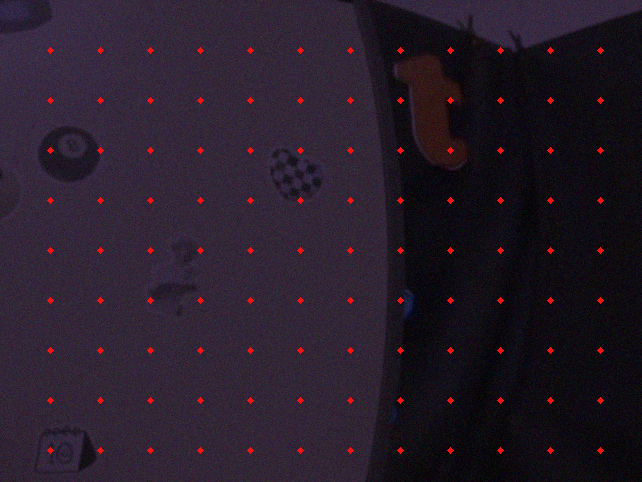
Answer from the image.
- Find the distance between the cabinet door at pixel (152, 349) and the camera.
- 33.1 centimetres
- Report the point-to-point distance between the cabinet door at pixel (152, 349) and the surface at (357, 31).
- 35.5 centimetres
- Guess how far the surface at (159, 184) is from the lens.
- 34.9 centimetres
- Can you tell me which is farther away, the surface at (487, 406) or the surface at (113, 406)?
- the surface at (487, 406)
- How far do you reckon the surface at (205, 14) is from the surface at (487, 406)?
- 101.3 centimetres
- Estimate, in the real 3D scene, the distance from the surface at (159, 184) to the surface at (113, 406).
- 17.2 centimetres
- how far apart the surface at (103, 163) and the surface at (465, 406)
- 97.3 centimetres
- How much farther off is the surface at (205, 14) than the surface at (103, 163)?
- 6.0 centimetres
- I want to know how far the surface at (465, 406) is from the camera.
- 107.2 centimetres
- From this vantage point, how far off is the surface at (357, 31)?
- 46.0 centimetres
